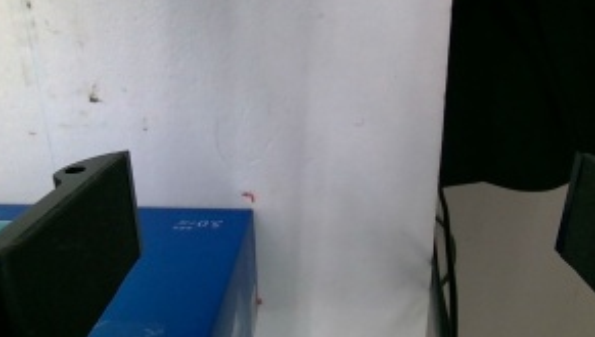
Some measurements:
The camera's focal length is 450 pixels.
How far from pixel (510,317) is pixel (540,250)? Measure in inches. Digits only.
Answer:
7.5
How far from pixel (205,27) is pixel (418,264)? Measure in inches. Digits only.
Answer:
9.7
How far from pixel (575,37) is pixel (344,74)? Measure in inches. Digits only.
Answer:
8.2
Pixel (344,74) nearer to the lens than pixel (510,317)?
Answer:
Yes.
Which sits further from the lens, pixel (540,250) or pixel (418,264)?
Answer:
pixel (540,250)
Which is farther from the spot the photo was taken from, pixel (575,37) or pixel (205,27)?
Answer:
pixel (575,37)
